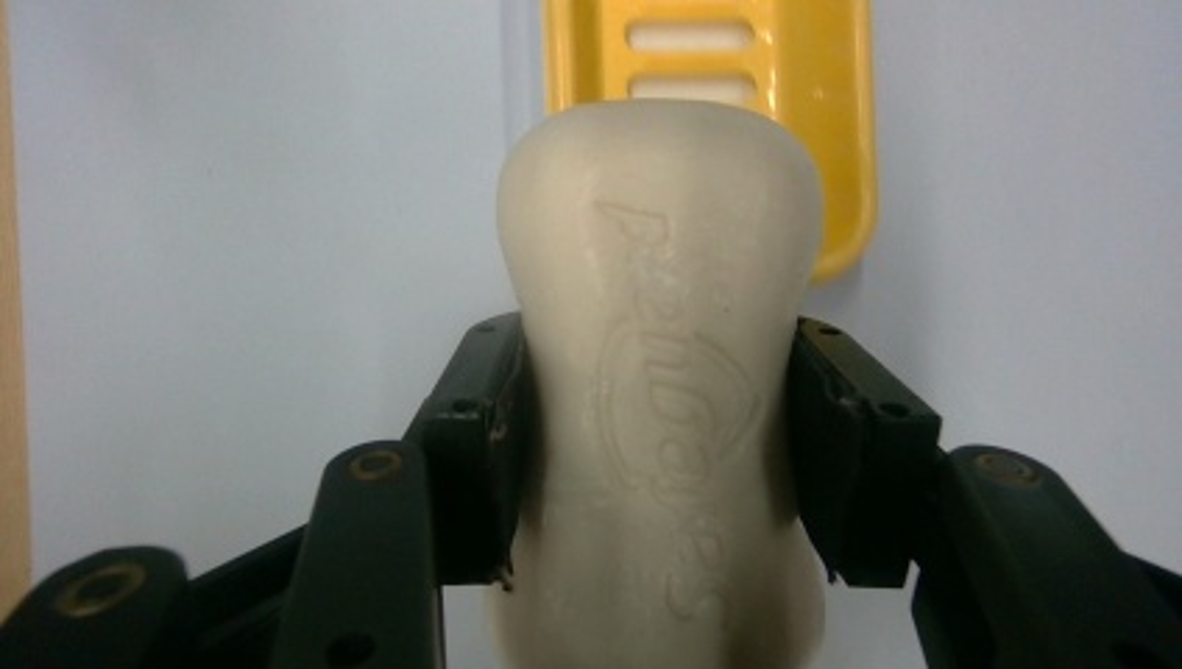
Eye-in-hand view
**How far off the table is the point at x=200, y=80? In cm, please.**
0.0 cm

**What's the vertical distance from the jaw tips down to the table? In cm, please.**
9.4 cm

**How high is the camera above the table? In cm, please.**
20.5 cm

